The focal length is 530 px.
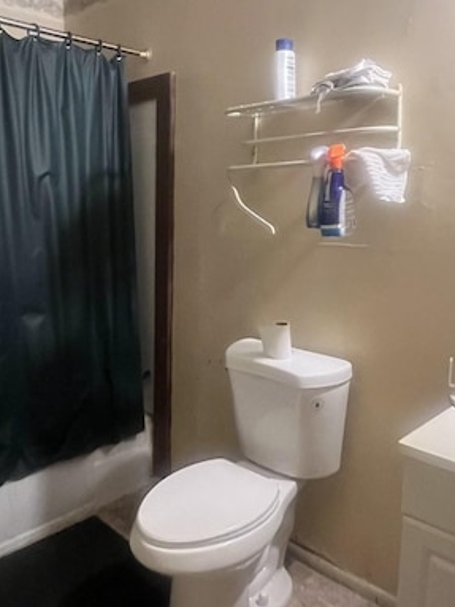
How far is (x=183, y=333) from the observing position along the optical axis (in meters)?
2.22

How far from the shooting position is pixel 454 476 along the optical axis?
3.69 feet

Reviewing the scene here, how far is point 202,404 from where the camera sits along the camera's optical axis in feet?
7.25

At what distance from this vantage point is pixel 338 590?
5.99ft

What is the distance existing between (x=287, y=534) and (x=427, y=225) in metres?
1.06

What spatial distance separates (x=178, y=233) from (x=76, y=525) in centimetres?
124

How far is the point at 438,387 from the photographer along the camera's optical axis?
1550mm

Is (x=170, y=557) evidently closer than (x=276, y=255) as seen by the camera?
Yes

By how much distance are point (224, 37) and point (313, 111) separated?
19.3 inches

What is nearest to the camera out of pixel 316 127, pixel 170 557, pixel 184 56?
pixel 170 557

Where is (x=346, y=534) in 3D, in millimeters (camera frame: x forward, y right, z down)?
(1820, 382, 748)

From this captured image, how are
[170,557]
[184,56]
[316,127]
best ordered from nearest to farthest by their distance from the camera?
1. [170,557]
2. [316,127]
3. [184,56]

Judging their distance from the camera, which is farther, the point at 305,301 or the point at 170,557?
the point at 305,301

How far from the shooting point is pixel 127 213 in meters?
2.17

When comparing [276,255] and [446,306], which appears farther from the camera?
[276,255]

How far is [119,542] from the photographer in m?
2.06

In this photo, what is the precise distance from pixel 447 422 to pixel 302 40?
1.22 meters

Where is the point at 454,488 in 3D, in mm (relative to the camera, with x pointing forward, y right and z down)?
(1130, 454, 369)

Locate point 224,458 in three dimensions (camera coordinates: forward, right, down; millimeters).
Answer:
(1925, -18, 541)

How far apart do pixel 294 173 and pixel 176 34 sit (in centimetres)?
79

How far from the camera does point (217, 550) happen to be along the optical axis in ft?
4.58

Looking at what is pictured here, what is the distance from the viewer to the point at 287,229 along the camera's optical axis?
180cm

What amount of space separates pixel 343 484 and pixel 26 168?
156 centimetres
